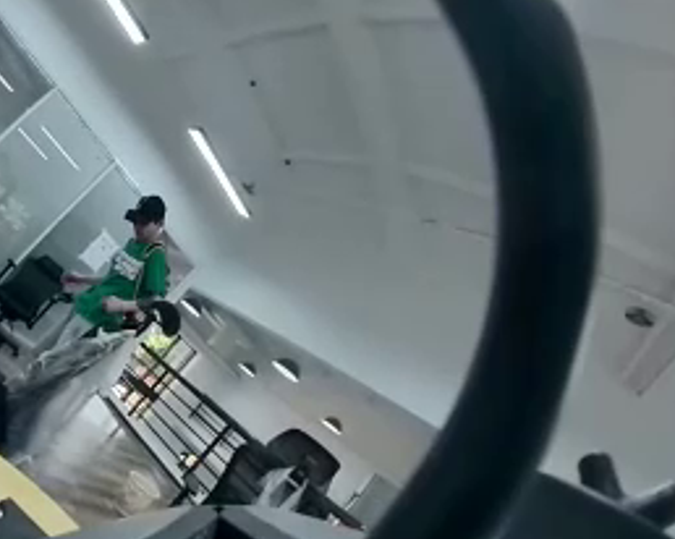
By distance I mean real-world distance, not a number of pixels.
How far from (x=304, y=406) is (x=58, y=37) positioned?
251.79 inches

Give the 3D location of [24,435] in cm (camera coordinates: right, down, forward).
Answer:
(-111.3, 61.4, 106.1)

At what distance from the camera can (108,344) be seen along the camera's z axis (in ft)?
4.16

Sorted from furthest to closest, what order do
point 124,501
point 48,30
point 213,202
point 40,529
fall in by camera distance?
point 213,202, point 48,30, point 124,501, point 40,529

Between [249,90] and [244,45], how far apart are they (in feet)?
1.87

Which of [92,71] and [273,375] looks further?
[273,375]

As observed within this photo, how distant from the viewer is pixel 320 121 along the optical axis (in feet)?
13.77

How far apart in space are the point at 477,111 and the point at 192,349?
4.97m

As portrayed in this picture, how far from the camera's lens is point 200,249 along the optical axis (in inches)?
224.59

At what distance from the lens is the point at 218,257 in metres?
5.92

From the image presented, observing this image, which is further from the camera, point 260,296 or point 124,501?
point 260,296

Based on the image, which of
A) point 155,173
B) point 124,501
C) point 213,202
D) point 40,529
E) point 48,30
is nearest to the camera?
point 40,529

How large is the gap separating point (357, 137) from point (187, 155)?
246.5 cm

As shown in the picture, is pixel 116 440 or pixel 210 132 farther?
pixel 210 132

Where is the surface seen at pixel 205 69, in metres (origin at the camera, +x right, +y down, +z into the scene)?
(-1.440, -2.433, 4.318)

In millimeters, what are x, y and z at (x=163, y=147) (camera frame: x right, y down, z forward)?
(-2213, -1677, 4809)

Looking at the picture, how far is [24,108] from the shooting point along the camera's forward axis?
10.959ft

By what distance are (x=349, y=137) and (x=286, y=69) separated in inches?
37.08

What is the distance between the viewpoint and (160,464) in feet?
13.05

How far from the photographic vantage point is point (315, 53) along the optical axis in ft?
11.66

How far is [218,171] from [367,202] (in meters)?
1.75

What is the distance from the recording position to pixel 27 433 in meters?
1.07

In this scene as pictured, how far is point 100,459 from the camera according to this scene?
2789 mm
